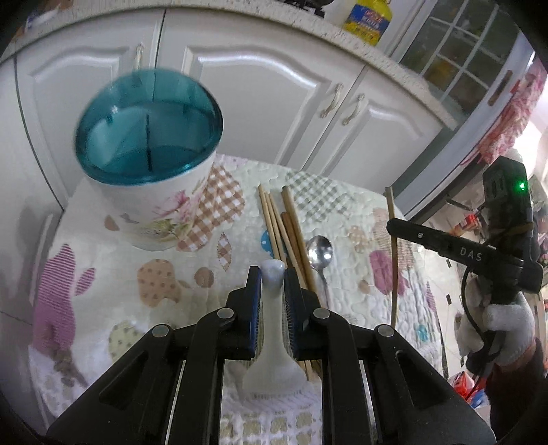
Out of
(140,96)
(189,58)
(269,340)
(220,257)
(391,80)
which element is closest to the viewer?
(269,340)

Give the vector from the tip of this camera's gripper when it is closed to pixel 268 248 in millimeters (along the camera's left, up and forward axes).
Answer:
(4, 7, 113)

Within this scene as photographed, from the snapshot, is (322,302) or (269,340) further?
(322,302)

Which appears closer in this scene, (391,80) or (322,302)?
(322,302)

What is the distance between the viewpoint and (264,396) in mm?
149

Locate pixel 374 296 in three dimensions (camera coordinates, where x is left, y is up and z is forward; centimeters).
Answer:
(-14.2, -10.0, 25.6)

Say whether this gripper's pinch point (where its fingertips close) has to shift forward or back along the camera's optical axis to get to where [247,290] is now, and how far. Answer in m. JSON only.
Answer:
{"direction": "back", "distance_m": 0.034}

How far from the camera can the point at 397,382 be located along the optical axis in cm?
4.0

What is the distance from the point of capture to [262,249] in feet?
0.788

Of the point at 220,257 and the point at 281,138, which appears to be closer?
the point at 220,257

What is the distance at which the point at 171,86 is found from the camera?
0.149 m

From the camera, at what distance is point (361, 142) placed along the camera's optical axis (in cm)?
57.3

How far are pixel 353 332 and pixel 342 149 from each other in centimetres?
61.3

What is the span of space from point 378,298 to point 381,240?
10.7 cm

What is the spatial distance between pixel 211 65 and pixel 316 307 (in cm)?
44.9

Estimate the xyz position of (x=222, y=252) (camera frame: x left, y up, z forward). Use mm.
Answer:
(53, -30, 221)

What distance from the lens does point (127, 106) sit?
0.140m

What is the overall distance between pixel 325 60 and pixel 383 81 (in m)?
0.171

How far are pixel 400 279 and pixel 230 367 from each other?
0.283m

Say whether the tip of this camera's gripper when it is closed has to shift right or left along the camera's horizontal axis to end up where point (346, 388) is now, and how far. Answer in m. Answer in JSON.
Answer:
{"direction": "right", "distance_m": 0.021}

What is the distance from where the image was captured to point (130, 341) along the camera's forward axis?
0.136 metres

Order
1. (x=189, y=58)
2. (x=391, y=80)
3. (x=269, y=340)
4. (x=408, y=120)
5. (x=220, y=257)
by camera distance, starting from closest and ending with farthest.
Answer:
1. (x=269, y=340)
2. (x=220, y=257)
3. (x=189, y=58)
4. (x=391, y=80)
5. (x=408, y=120)

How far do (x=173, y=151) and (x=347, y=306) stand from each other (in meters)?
0.247

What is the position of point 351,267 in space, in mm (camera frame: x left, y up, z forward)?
(-110, -59, 271)

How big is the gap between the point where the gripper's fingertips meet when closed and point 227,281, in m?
0.089

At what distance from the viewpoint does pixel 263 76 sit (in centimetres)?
36.7

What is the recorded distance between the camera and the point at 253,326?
0.246ft
